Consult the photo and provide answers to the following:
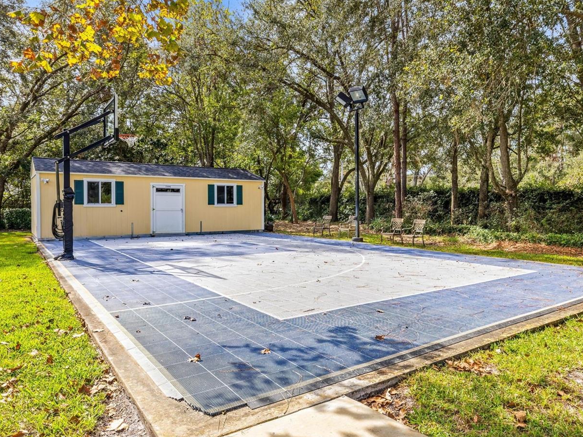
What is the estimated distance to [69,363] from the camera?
342 centimetres

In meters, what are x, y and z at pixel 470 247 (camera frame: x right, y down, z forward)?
(5.58, 0.92, 12.06)

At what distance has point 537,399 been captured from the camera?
261cm

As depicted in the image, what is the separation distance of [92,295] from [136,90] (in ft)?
59.2

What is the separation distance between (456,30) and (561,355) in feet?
29.3

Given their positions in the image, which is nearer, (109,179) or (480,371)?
(480,371)

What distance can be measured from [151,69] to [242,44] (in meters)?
10.5

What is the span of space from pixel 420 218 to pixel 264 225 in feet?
24.2

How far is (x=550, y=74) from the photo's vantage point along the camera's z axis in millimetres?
9185

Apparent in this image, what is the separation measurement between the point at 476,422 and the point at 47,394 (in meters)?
2.84

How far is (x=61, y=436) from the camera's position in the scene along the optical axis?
7.90 feet

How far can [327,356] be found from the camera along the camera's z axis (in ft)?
11.0

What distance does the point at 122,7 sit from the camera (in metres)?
5.06

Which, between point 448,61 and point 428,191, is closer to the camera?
point 448,61

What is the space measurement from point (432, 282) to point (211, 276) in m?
3.86

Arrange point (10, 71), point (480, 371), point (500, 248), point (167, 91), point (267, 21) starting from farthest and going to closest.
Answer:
1. point (167, 91)
2. point (10, 71)
3. point (267, 21)
4. point (500, 248)
5. point (480, 371)

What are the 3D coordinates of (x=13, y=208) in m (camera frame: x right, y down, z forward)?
(-14.59, -0.54, 22.37)

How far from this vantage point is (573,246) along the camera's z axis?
35.6 ft

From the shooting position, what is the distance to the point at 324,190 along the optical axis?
3540cm

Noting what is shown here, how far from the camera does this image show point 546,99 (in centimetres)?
1124

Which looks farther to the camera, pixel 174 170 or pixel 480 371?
pixel 174 170

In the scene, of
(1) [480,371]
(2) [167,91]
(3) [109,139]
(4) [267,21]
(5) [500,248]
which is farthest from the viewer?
(2) [167,91]

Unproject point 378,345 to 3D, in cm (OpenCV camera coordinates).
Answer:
(80, 116, 359)
